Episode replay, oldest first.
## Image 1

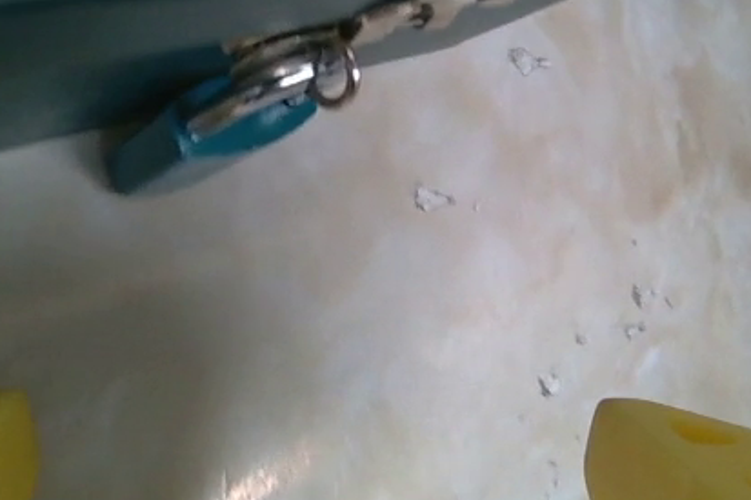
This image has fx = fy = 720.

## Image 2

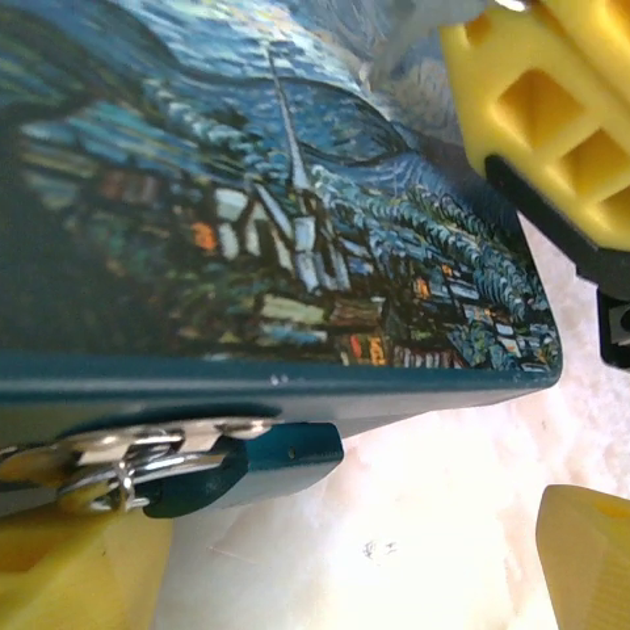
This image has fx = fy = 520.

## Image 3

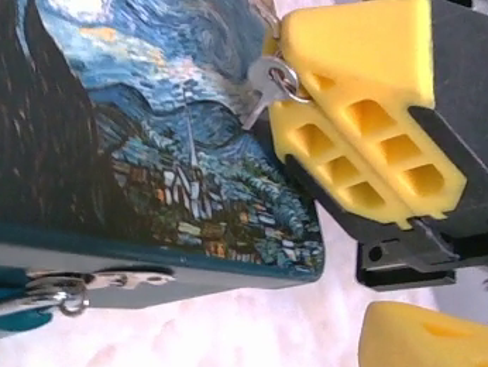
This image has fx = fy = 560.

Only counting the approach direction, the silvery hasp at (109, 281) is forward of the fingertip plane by 1in.
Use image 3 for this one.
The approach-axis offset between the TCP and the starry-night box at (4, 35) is 1in.
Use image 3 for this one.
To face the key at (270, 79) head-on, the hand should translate 1in to the right and 1in up.
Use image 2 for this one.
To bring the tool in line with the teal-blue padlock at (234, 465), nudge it left.
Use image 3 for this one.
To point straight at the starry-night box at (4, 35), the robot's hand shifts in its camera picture up.
